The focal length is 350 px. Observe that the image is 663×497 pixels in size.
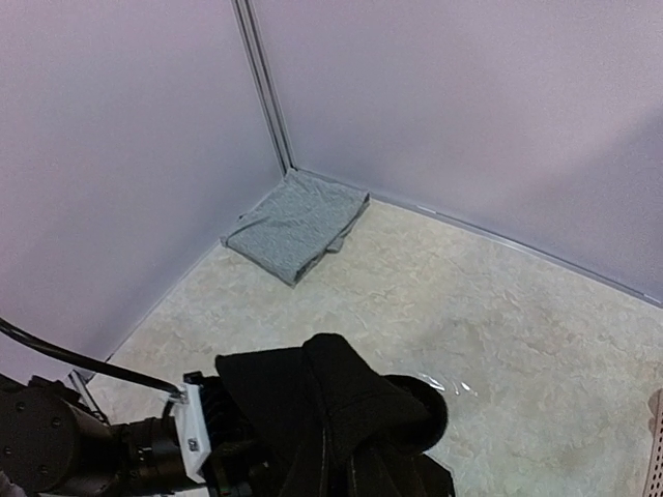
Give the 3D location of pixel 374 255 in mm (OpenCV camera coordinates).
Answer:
(78, 15, 669)

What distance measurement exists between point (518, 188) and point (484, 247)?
13.4 centimetres

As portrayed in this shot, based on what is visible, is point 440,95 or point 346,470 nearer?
point 346,470

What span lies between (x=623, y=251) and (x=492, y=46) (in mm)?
419

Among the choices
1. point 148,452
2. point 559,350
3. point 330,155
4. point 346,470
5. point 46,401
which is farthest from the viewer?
point 330,155

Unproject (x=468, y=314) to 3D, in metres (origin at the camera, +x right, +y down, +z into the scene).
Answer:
(0.225, 0.111, 0.552)

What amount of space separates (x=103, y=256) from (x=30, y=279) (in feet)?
0.50

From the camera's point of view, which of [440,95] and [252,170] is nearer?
[440,95]

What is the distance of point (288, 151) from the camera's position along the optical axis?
34.88 inches

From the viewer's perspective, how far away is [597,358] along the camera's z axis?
445 mm

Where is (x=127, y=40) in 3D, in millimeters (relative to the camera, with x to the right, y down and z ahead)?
(-349, -351, 460)

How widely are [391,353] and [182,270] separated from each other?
1.572ft

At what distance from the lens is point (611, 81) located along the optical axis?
33.7 centimetres

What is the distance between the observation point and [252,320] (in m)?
0.61

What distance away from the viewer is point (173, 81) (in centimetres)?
57.2

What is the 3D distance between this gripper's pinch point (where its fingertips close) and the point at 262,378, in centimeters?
5.2

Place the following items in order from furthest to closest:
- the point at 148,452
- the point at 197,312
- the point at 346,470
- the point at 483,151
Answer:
1. the point at 197,312
2. the point at 483,151
3. the point at 148,452
4. the point at 346,470

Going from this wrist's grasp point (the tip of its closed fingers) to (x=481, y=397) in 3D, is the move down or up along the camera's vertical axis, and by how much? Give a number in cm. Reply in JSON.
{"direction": "down", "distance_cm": 16.7}

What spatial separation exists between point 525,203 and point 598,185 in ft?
0.47

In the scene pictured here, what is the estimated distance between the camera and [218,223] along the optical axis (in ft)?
2.63

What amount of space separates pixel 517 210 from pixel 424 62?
314 millimetres

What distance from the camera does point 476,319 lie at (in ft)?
1.78

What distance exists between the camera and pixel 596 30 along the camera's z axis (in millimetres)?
307

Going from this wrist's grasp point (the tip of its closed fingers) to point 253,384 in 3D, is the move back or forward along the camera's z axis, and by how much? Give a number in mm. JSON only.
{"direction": "forward", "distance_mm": 42}

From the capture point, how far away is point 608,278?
53.6 cm

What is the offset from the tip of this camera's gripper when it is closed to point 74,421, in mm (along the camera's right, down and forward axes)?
(-134, 37, 38)
